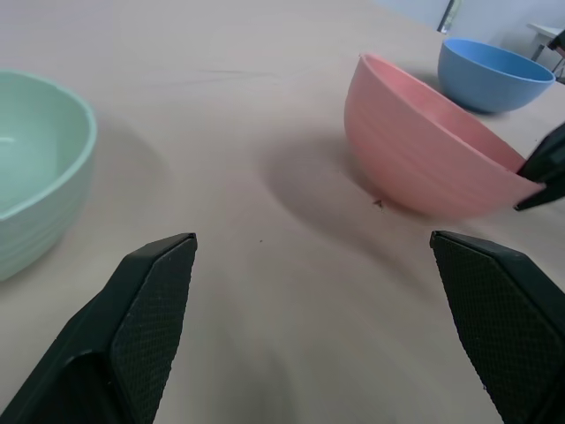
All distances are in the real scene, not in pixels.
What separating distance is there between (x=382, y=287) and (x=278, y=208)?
0.079 m

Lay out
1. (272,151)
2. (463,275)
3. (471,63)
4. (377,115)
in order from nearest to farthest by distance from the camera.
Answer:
(463,275) < (377,115) < (272,151) < (471,63)

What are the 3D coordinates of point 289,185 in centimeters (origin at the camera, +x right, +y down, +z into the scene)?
(0.5, -1.9, 24.2)

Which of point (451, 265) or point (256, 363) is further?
point (256, 363)

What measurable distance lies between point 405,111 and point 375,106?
21 millimetres

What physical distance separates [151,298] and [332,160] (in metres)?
0.225

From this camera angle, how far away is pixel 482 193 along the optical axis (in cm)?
18.4

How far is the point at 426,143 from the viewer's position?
0.180 metres

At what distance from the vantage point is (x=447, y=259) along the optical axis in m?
0.095

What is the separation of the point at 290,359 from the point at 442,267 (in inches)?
3.16

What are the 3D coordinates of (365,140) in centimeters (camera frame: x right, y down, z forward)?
(5.0, -4.4, 21.1)

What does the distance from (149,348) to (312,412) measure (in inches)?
3.57

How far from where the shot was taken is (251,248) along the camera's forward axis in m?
0.192

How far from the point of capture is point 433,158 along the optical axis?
0.182m

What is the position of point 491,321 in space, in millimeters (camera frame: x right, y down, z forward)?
(45, 23, 74)

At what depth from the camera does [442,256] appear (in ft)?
0.319

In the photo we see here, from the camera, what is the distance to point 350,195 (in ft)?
0.812

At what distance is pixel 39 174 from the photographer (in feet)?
0.630

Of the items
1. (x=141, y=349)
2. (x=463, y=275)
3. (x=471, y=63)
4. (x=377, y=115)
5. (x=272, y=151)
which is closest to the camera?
(x=141, y=349)

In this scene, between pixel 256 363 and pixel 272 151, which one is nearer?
pixel 256 363

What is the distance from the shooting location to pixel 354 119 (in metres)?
0.217

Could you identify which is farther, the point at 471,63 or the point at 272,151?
the point at 471,63

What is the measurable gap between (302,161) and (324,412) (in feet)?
0.583
